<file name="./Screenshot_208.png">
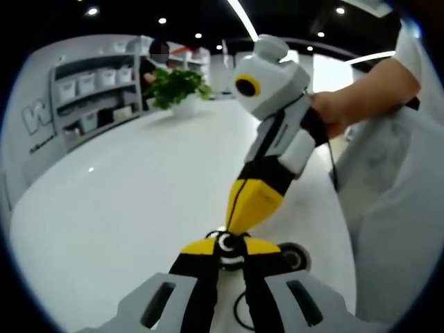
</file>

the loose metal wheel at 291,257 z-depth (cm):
10.1
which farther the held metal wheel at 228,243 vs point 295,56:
point 295,56
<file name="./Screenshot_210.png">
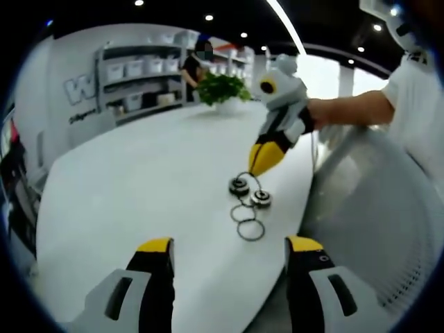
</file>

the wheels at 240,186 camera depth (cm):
28.6
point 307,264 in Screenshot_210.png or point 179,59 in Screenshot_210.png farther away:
point 179,59 in Screenshot_210.png
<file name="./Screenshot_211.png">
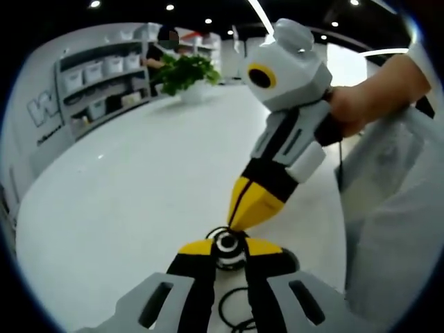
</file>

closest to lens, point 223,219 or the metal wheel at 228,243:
metal wheel at 228,243
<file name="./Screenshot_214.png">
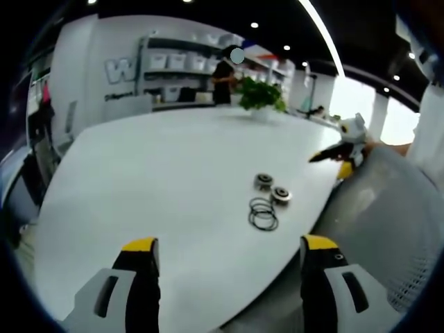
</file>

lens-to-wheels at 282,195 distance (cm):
26.1
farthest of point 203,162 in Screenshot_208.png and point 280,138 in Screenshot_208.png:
point 203,162 in Screenshot_208.png
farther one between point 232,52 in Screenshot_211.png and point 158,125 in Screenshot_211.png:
point 232,52 in Screenshot_211.png
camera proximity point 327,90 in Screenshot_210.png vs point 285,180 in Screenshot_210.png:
point 285,180 in Screenshot_210.png
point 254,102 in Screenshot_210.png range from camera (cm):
161.8
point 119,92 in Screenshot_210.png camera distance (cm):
171.9
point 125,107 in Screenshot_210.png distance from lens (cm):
176.7
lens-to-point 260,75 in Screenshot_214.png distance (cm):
305.7
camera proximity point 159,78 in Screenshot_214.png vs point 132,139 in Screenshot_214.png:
point 132,139 in Screenshot_214.png
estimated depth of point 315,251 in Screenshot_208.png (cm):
11.8
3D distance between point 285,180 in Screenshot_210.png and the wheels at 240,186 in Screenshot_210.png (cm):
12.4
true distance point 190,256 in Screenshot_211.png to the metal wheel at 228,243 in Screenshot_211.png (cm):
4.7
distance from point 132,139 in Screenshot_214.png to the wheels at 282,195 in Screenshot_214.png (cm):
55.8
